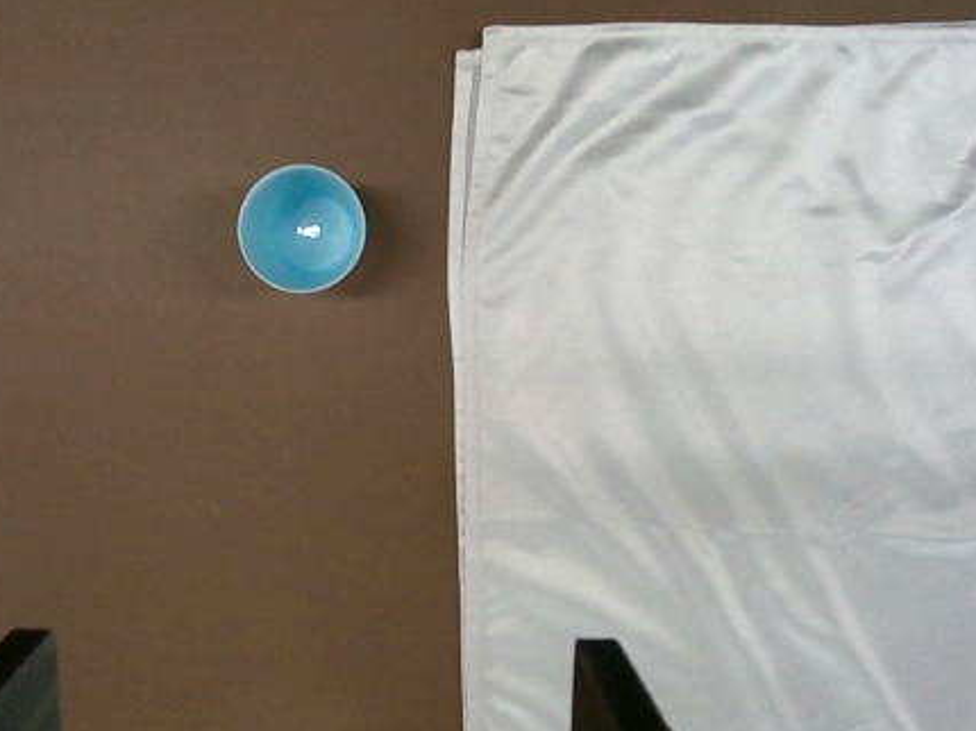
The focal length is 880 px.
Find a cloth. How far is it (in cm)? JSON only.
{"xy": [770, 269], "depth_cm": 59.6}
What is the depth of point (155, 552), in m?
0.63
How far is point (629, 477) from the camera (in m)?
0.61
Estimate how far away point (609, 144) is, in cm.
59.2
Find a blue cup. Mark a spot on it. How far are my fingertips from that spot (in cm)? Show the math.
Where the fingertips would meet: pixel (317, 678), depth ≈ 16.4 cm
Blue cup: pixel (303, 221), depth ≈ 57.1 cm
Forward = object depth - fingertip depth = 57.1 - 16.4 = 40.7 cm
Right of the fingertips ≈ -3.5 cm
Down from the fingertips ≈ -14.3 cm
Total distance = √(forward² + right² + down²) = √(40.7² + (-3.5)² + (-14.3)²) = 43.3 cm
